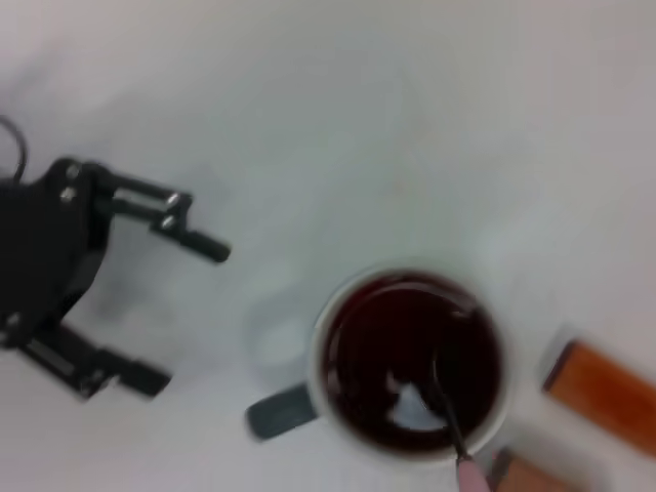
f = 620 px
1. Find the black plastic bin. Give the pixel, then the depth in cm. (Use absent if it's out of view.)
absent
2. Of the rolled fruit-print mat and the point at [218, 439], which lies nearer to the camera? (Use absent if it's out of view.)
absent
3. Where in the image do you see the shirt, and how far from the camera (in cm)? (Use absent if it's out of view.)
absent
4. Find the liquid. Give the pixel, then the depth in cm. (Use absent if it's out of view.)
[379, 343], 27.5 centimeters
